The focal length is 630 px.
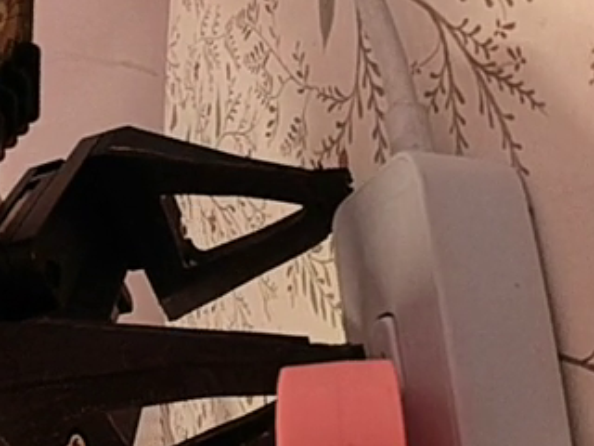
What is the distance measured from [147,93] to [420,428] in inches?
21.39

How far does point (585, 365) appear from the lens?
0.109 m

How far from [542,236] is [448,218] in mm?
24

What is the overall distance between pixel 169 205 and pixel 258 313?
120mm

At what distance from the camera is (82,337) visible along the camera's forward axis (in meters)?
0.121

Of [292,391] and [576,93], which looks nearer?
[292,391]

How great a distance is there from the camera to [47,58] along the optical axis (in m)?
0.552

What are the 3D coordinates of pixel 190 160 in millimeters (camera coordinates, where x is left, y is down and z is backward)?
(32, -19, -188)

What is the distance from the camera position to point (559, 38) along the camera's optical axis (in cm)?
11.1

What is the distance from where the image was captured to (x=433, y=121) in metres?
0.156

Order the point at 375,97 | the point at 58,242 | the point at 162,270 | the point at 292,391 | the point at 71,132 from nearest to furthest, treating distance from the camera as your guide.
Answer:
the point at 292,391 < the point at 58,242 < the point at 375,97 < the point at 162,270 < the point at 71,132

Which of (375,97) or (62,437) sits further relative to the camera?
(375,97)

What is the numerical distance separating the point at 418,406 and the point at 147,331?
56mm

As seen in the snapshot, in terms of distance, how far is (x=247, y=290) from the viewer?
1.056 ft

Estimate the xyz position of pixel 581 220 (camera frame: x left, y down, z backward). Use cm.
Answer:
(-5.2, -0.1, -10.9)

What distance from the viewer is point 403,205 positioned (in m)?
0.116

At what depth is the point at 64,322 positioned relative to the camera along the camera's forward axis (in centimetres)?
12.3

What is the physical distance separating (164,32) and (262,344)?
0.516m

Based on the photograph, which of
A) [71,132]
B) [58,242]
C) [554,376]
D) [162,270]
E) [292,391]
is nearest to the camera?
[292,391]

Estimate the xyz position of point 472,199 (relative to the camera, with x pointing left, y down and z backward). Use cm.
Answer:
(-3.2, -0.4, -11.2)

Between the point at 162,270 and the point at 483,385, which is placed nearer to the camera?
the point at 483,385

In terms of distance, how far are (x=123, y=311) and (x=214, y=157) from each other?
6.7cm

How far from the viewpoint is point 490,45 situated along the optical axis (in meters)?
0.131
